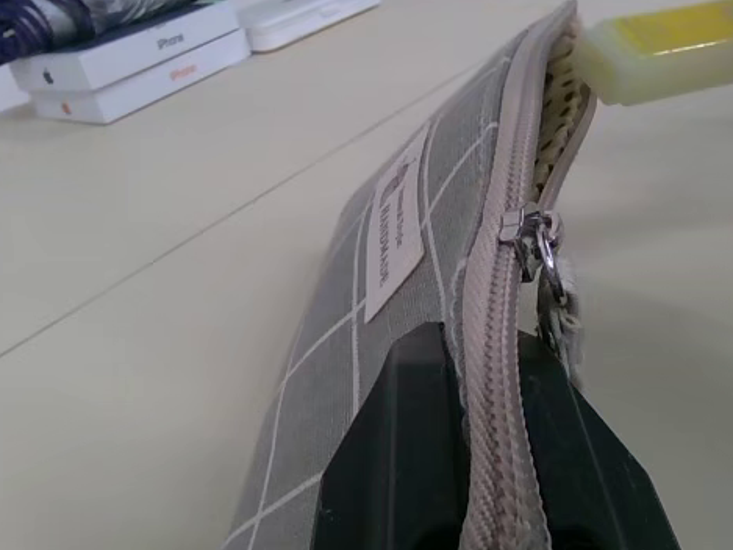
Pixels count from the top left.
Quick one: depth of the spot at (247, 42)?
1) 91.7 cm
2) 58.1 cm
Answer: 2) 58.1 cm
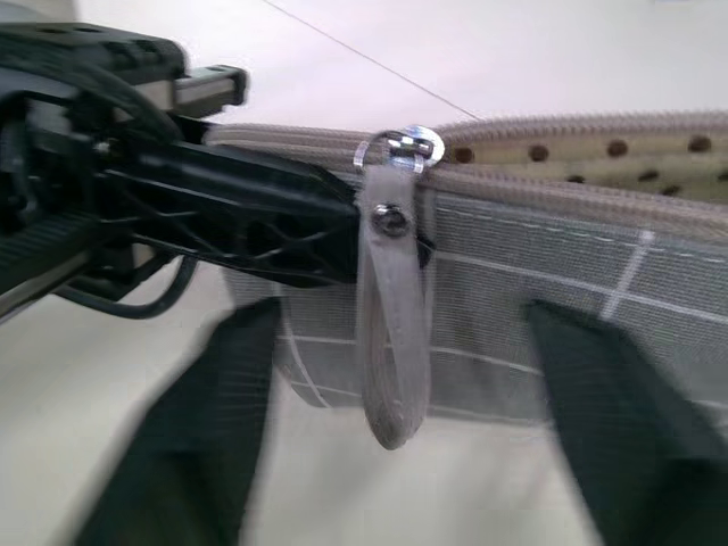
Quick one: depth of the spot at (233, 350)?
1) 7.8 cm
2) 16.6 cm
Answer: 1) 7.8 cm
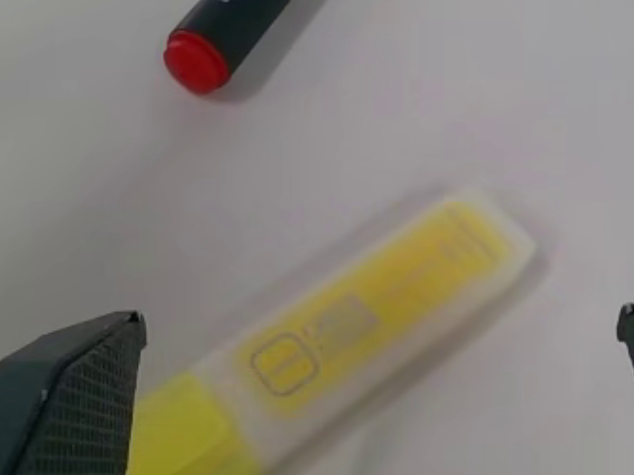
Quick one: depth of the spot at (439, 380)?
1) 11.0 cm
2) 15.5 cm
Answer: 2) 15.5 cm
